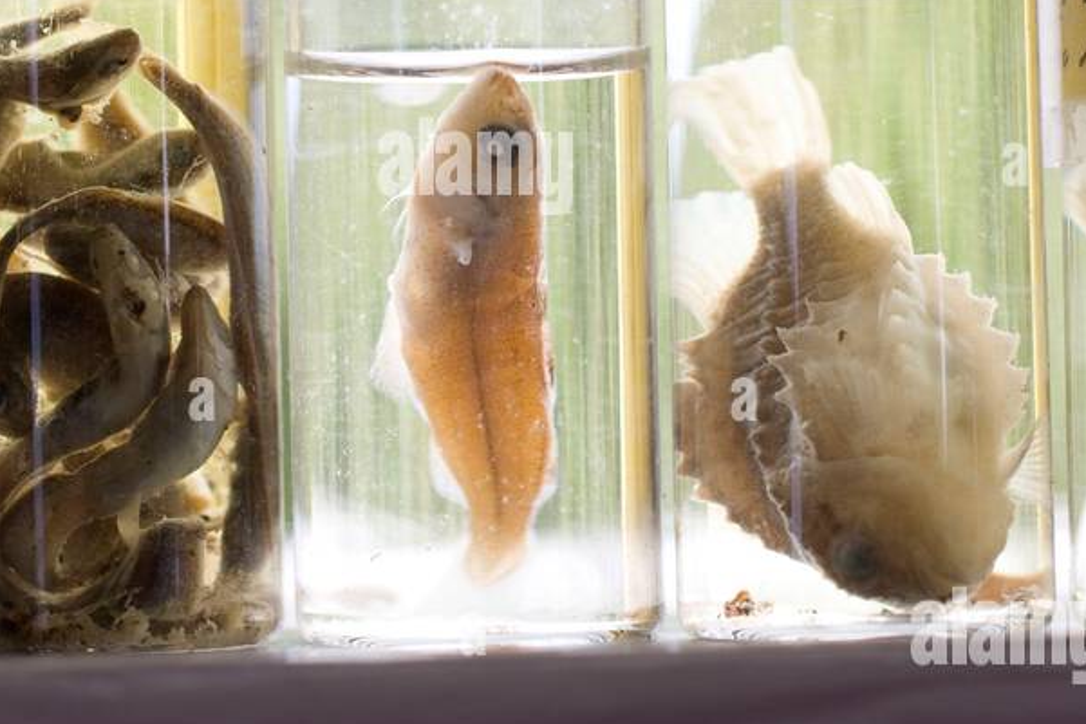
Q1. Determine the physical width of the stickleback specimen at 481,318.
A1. About 1.2 cm.

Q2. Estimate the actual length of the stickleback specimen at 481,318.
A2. About 3.7 cm.

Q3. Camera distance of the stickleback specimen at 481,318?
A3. About 27.7 cm.

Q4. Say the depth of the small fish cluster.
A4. About 27.1 cm.

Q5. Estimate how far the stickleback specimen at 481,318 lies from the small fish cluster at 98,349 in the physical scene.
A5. About 2.9 cm.

